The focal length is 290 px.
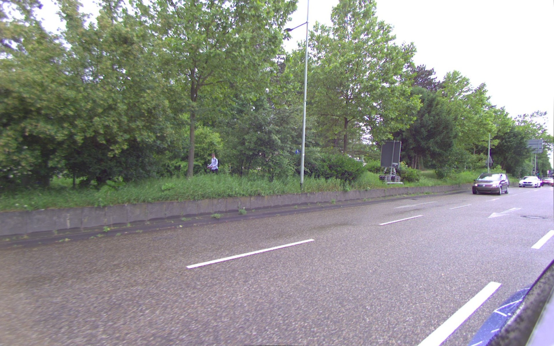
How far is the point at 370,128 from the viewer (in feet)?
53.8

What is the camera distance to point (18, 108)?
6.11m

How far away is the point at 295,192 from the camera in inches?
462

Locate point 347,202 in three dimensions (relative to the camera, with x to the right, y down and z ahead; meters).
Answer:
(3.42, 1.47, 13.18)

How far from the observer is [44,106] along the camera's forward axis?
6.25 meters

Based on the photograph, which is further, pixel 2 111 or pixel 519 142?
pixel 519 142

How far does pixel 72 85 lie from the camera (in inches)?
272

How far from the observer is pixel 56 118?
6.71m

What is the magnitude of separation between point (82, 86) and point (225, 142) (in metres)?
6.24

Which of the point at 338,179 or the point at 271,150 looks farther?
the point at 338,179

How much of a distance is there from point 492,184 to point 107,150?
81.0 ft

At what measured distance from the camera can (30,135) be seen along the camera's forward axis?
668cm

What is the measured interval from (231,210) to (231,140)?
11.8 feet

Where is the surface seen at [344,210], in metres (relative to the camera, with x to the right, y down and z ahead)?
(2.86, 1.57, 11.43)

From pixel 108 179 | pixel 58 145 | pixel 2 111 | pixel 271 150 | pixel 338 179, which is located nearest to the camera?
pixel 2 111

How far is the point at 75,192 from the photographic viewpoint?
7.56 metres

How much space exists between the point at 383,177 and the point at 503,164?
42550 millimetres

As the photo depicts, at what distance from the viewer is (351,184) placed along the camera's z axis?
582 inches

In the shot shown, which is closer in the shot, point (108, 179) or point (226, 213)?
point (108, 179)

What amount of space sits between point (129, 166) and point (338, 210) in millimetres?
7531

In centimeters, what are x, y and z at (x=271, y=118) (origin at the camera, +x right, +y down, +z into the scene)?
(-8, -195, 1137)

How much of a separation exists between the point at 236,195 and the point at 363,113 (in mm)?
10070

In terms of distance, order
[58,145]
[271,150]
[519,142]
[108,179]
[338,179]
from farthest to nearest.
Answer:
[519,142] → [338,179] → [271,150] → [108,179] → [58,145]
